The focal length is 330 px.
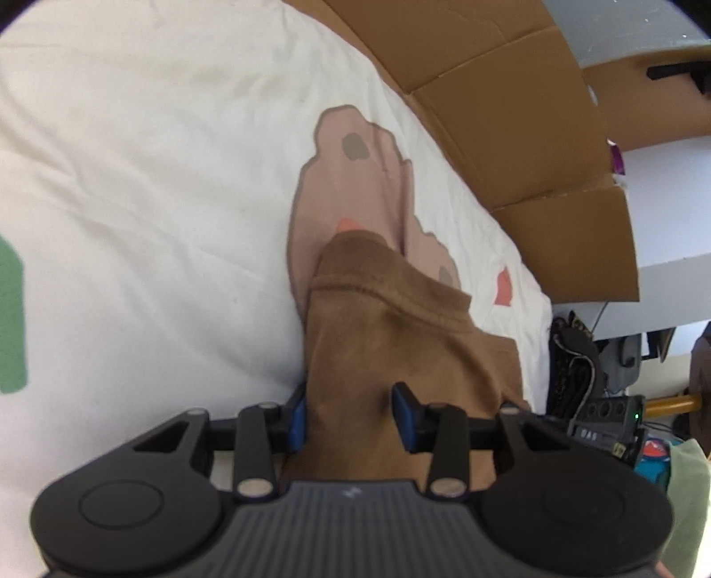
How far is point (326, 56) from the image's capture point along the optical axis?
182 mm

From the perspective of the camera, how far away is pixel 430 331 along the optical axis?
16.7 cm

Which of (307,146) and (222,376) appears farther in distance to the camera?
(307,146)

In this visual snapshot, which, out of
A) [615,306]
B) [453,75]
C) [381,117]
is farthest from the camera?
[615,306]

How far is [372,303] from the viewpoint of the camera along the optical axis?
14.1 centimetres

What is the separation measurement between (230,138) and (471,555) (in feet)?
0.55

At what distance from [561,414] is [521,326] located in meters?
0.15

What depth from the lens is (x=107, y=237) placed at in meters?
0.09

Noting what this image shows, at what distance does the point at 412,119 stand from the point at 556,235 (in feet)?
0.83

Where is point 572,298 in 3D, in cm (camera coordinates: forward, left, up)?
(44.3, -35.4, 2.1)

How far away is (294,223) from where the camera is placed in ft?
0.50

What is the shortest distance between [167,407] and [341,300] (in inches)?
3.21

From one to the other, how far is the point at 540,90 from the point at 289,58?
10.35 inches

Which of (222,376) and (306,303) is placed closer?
(222,376)

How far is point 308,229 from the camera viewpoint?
6.23 inches

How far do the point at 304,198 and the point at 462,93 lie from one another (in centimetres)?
26.0

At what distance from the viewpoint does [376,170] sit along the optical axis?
0.678 ft

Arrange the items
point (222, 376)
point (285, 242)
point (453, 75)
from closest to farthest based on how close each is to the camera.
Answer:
point (222, 376) → point (285, 242) → point (453, 75)

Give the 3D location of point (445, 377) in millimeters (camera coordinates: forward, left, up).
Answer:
(184, -54, -39)

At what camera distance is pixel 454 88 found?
28.2cm

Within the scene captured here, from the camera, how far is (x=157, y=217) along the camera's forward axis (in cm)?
10.5

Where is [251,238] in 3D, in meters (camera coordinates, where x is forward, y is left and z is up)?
(0.135, 0.044, 0.031)

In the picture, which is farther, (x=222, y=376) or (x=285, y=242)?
(x=285, y=242)
